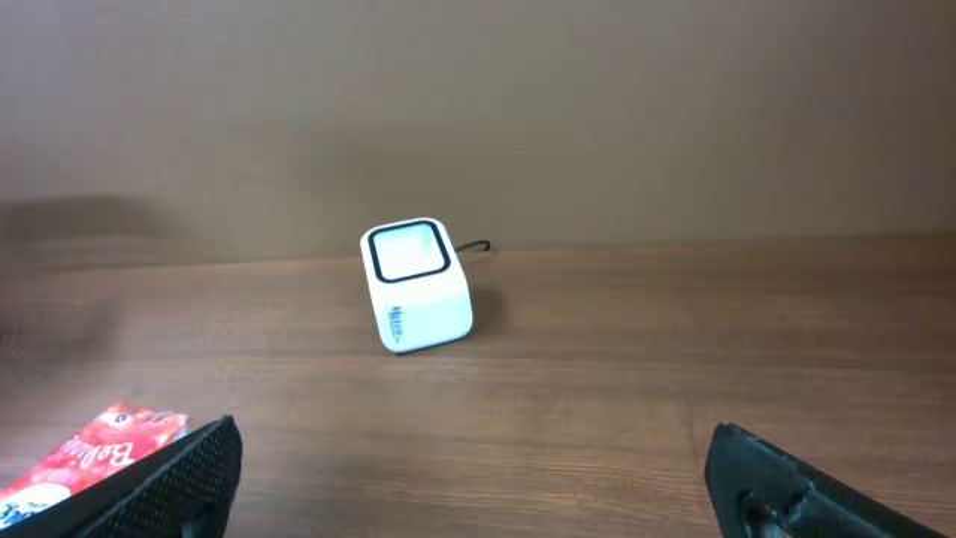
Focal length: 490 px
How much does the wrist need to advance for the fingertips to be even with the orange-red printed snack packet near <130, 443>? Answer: Roughly 21.3 centimetres.
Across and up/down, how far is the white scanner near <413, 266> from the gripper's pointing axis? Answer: 6.0 centimetres left; 12.0 centimetres down.
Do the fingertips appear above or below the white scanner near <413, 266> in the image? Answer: Below.
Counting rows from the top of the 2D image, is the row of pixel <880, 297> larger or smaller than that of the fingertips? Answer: Smaller.
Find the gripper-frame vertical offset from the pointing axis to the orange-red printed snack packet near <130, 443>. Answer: 21.1 centimetres down.
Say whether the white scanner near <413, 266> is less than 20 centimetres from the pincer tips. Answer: No.
